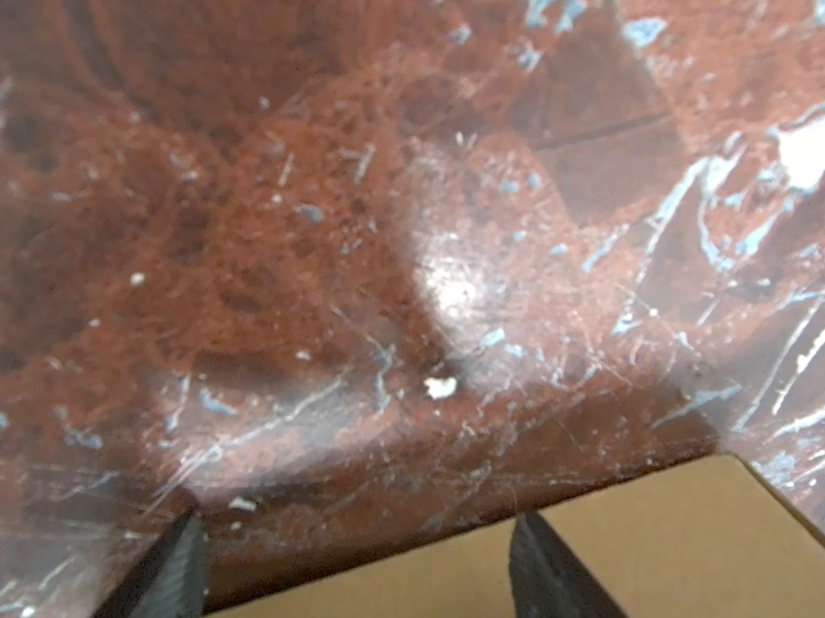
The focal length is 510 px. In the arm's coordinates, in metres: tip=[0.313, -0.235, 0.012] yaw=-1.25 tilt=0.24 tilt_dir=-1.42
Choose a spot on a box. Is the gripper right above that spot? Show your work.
Box: at (654, 571)
Spot straight below the gripper: (340, 501)
Offset right in the picture ≈ 0.062 m
Offset up in the picture ≈ -0.014 m
Picture right, in the arm's axes = (cos(yaw), sin(yaw)) = (cos(-1.25), sin(-1.25)) = (0.315, -0.949)
Picture up, in the arm's axes = (-sin(yaw), cos(yaw)) = (0.949, 0.315)
Move = offset right × picture right + offset up × picture up = 0.062 × (0.315, -0.949) + (-0.014) × (0.949, 0.315) = (0.006, -0.063) m
New position = tip + move = (0.313, -0.235) + (0.006, -0.063) = (0.319, -0.298) m
Distance to move = √(0.006² + (-0.063)²) = 0.063 m
Lined up (within 0.02 m)? 0.063 ≥ 0.02, so no
